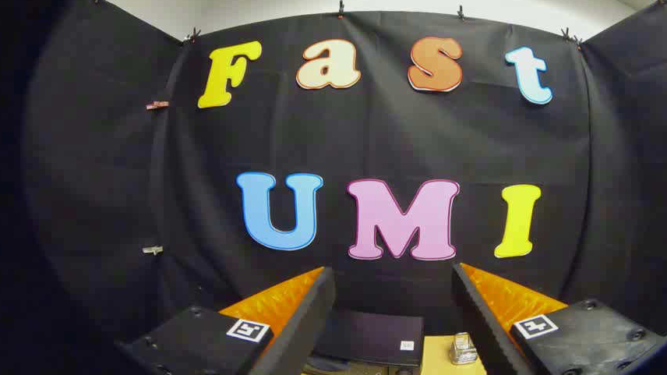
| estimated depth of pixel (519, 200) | 67.1 cm |
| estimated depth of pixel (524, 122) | 64.5 cm |
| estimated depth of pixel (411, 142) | 75.1 cm |
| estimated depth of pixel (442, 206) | 73.5 cm |
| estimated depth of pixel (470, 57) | 67.3 cm |
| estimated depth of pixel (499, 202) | 69.1 cm |
